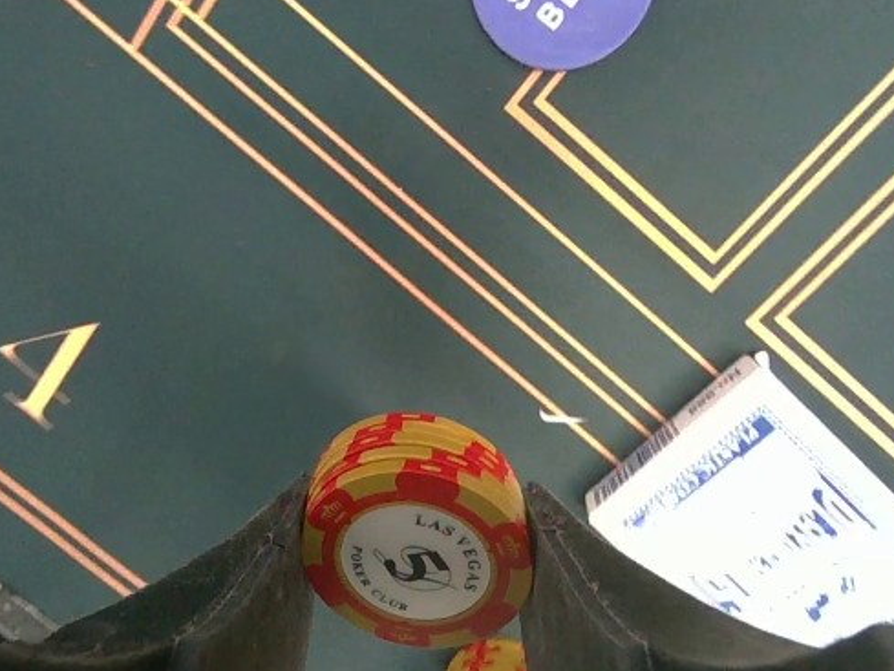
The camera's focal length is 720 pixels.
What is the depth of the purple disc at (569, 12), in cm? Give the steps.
Real span ≈ 4.4 cm
Edges: (476, 12), (646, 12)
Span in the image = 646 - 476 = 170 px
Depth = focal length · real span / span in the image = 720 · 4.4 / 170 = 18.6 cm
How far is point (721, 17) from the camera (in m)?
0.185
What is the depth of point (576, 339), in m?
0.215
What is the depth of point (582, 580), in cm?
9.2
